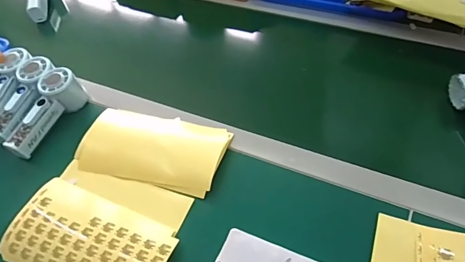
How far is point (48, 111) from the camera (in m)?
0.57
